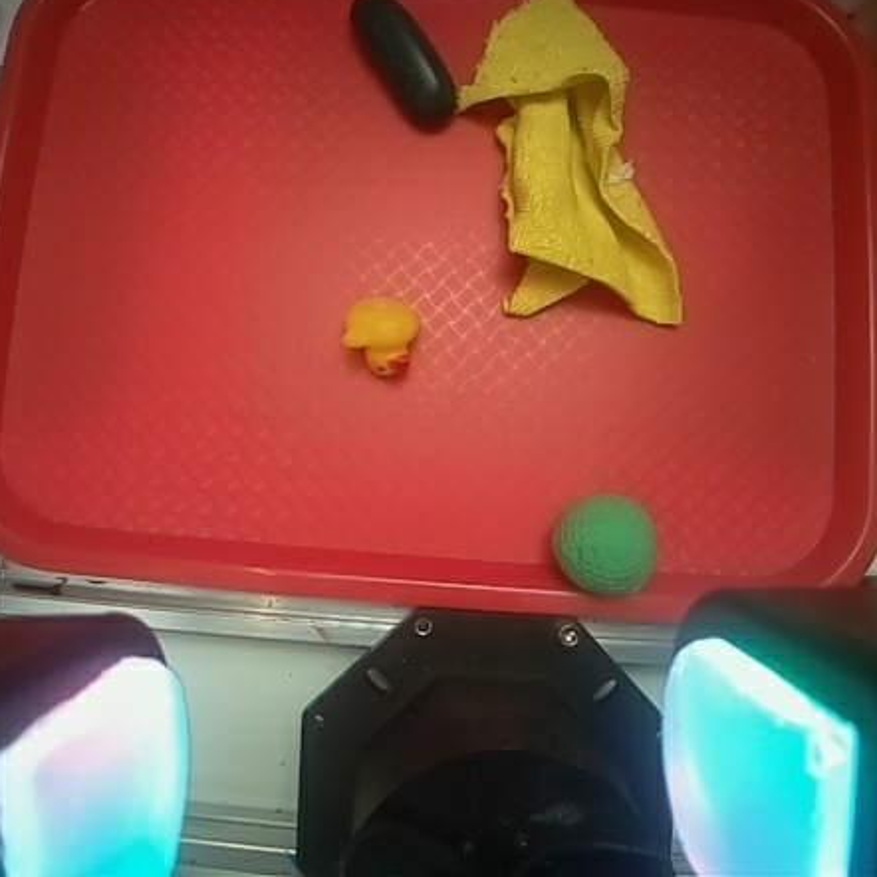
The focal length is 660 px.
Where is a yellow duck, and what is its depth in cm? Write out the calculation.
Pixel: (381, 334)
Edges: (367, 365), (392, 300)
Apparent span = √((392 - 367)² + (365 - 300)²) = 70 px
True span ≈ 3.0 cm
Depth = focal length × true span / apparent span = 660 × 3.0 / 70 = 28.3 cm
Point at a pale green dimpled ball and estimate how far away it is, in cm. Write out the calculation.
Pixel: (608, 544)
Edges: (552, 546), (655, 546)
Apparent span = 655 - 552 = 103 px
True span ≈ 4.1 cm
Depth = focal length × true span / apparent span = 660 × 4.1 / 103 = 26.3 cm
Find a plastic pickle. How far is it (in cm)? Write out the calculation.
Pixel: (401, 56)
Edges: (380, 74), (429, 41)
Apparent span = √((429 - 380)² + (74 - 41)²) = 59 px
True span ≈ 2.7 cm
Depth = focal length × true span / apparent span = 660 × 2.7 / 59 = 30.2 cm
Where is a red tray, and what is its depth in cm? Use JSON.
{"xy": [197, 540], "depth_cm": 28.9}
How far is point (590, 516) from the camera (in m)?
0.27
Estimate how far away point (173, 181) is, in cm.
30.7
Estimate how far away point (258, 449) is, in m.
0.29
